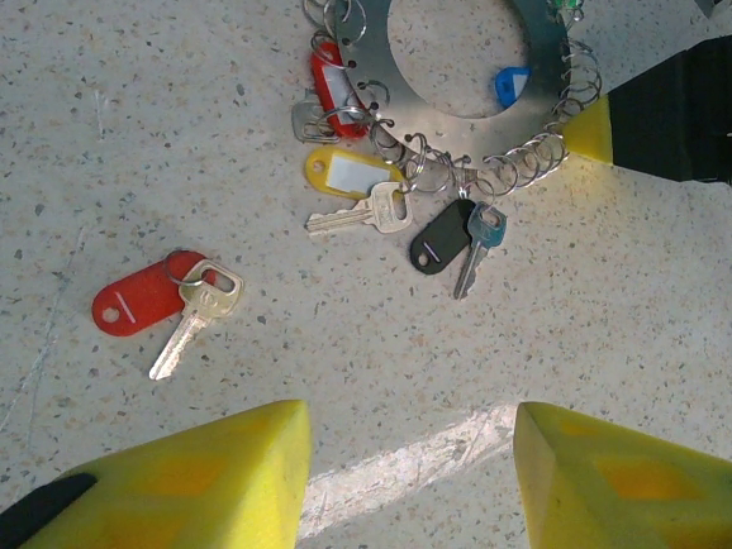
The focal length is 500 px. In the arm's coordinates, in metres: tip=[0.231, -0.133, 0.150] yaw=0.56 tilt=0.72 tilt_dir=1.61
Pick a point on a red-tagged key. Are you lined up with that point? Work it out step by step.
Red-tagged key: at (142, 299)
Going straight down, the gripper lands at: (289, 359)
Error right in the picture ≈ -0.060 m
Error up in the picture ≈ 0.026 m
Picture right, in the arm's axes = (cos(yaw), sin(yaw)) = (cos(0.56), sin(0.56)) = (0.847, 0.531)
Picture up, in the arm's axes = (-sin(yaw), cos(yaw)) = (-0.531, 0.847)
Move = error right × picture right + error up × picture up = -0.060 × (0.847, 0.531) + 0.026 × (-0.531, 0.847) = (-0.065, -0.010) m
New position = tip + move = (0.231, -0.133) + (-0.065, -0.010) = (0.166, -0.143) m
Distance to move = √((-0.065)² + (-0.010)²) = 0.066 m
Lined up (within 0.02 m)? 0.066 ≥ 0.02, so no
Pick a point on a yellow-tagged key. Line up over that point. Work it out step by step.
Yellow-tagged key: at (338, 172)
Going straight down, the gripper lands at: (289, 359)
Error right in the picture ≈ 0.020 m
Error up in the picture ≈ 0.088 m
Picture right, in the arm's axes = (cos(yaw), sin(yaw)) = (cos(0.56), sin(0.56)) = (0.847, 0.531)
Picture up, in the arm's axes = (-sin(yaw), cos(yaw)) = (-0.531, 0.847)
Move = error right × picture right + error up × picture up = 0.020 × (0.847, 0.531) + 0.088 × (-0.531, 0.847) = (-0.030, 0.085) m
New position = tip + move = (0.231, -0.133) + (-0.030, 0.085) = (0.201, -0.048) m
Distance to move = √((-0.030)² + 0.085²) = 0.090 m
Lined up before moving (within 0.02 m)? 0.090 ≥ 0.02, so no
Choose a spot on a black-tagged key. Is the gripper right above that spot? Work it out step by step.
Black-tagged key: at (443, 239)
Going straight down, the gripper lands at: (289, 359)
Error right in the picture ≈ 0.075 m
Error up in the picture ≈ 0.058 m
Picture right, in the arm's axes = (cos(yaw), sin(yaw)) = (cos(0.56), sin(0.56)) = (0.847, 0.531)
Picture up, in the arm's axes = (-sin(yaw), cos(yaw)) = (-0.531, 0.847)
Move = error right × picture right + error up × picture up = 0.075 × (0.847, 0.531) + 0.058 × (-0.531, 0.847) = (0.033, 0.089) m
New position = tip + move = (0.231, -0.133) + (0.033, 0.089) = (0.264, -0.044) m
Distance to move = √(0.033² + 0.089²) = 0.095 m
Lined up (within 0.02 m)? 0.095 ≥ 0.02, so no
